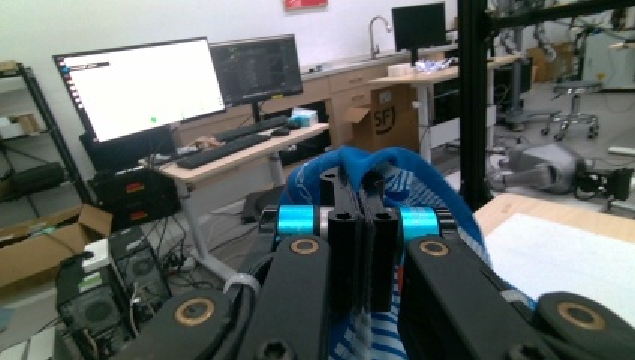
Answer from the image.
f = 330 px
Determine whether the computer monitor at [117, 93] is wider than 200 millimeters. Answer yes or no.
Yes.
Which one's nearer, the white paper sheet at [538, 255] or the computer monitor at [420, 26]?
The white paper sheet.
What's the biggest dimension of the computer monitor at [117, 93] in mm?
Around 596 millimeters.
